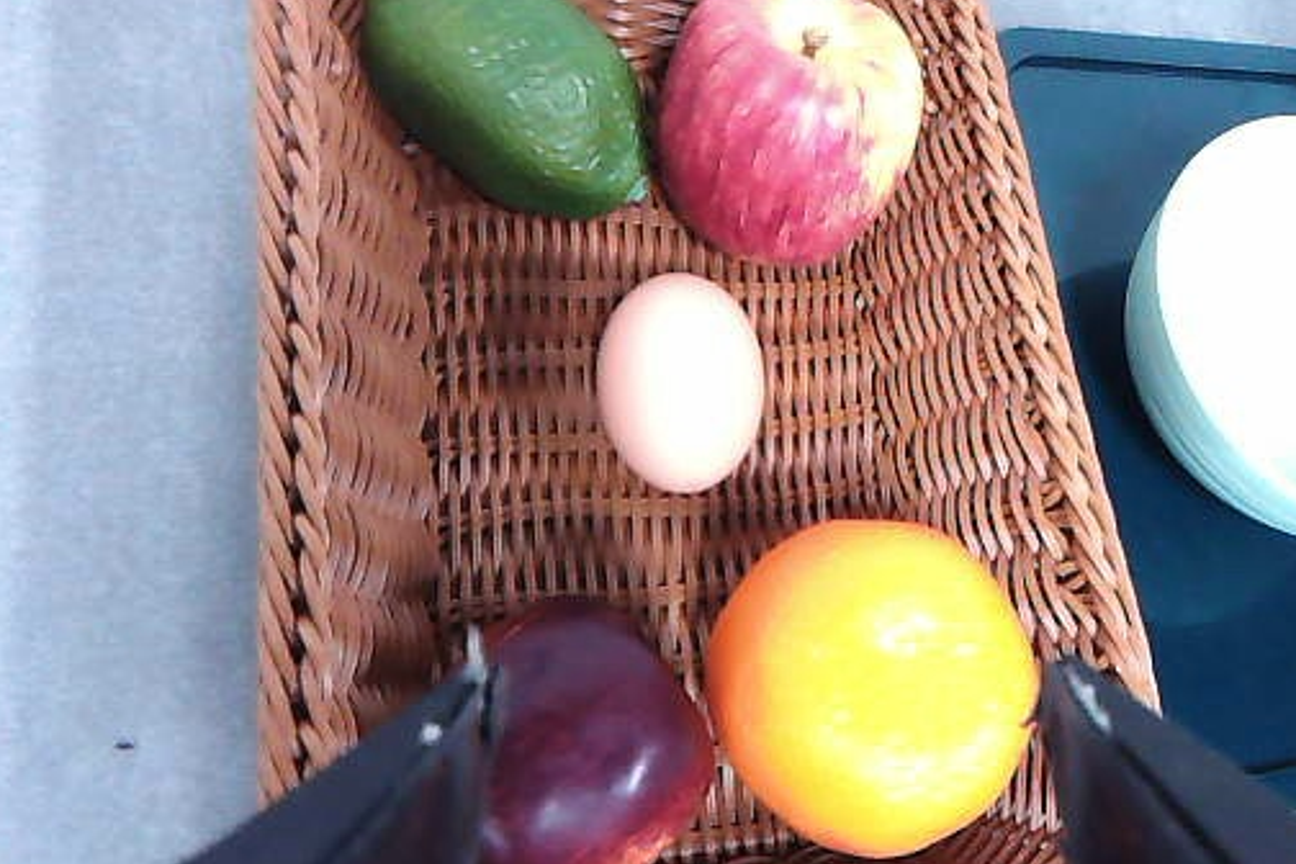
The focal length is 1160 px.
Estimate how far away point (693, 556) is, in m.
0.32
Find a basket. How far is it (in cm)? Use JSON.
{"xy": [446, 487], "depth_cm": 30.5}
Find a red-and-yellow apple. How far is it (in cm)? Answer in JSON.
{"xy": [793, 83], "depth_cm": 29.2}
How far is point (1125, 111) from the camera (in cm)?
43.0
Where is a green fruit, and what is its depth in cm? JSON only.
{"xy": [489, 68], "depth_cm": 29.1}
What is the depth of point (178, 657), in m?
0.28
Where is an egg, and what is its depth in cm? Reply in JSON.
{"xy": [680, 358], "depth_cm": 29.4}
